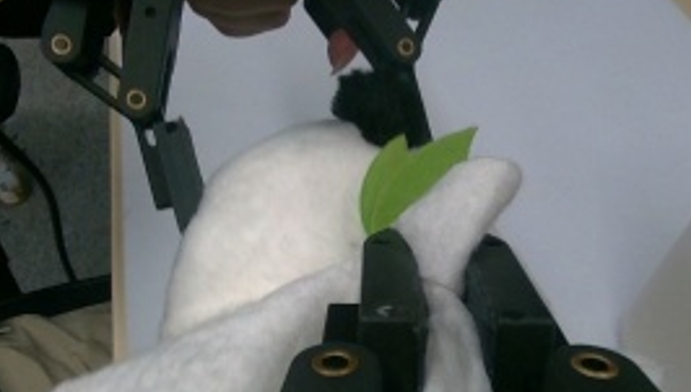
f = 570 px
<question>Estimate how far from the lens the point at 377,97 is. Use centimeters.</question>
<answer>It's about 17.2 cm away.</answer>
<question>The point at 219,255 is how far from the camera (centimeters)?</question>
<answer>Depth: 12.6 cm.</answer>
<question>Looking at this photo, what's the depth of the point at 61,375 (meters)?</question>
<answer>Somewhere near 0.427 m.</answer>
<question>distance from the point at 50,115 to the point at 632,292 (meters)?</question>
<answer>Roughly 1.428 m.</answer>
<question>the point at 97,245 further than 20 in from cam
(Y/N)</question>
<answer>Y</answer>
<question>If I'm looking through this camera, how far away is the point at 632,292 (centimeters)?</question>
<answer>Close to 34.4 cm.</answer>
